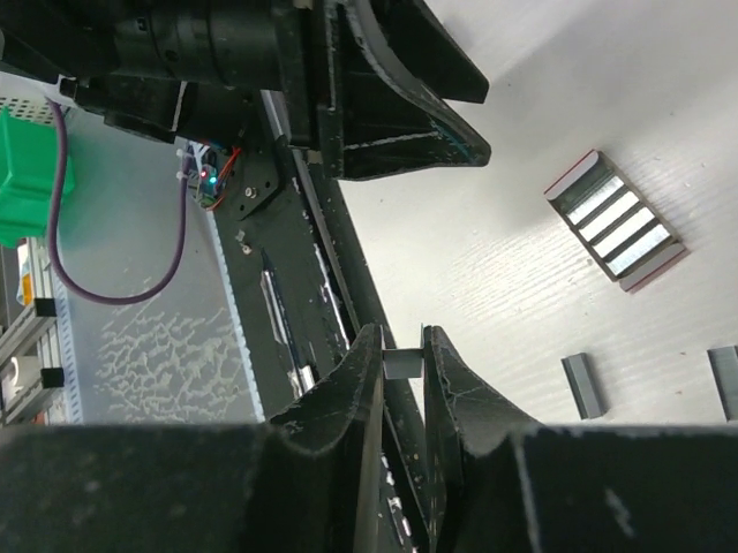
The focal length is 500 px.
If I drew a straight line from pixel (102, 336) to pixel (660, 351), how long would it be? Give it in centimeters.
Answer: 64.0 centimeters
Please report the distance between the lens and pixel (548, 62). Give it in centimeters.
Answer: 30.9 centimeters
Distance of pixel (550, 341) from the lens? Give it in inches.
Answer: 11.6 inches
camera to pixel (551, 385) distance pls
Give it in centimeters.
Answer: 29.3 centimeters
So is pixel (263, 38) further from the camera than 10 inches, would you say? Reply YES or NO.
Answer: NO
